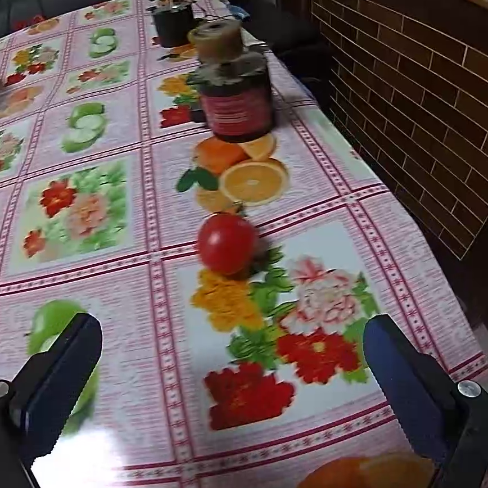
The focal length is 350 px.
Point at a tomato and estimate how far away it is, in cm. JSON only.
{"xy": [226, 248], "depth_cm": 17.6}
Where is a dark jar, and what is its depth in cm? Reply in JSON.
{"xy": [235, 97], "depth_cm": 23.6}
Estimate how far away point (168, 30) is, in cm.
41.8
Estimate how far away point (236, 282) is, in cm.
18.5
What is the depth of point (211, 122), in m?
0.262
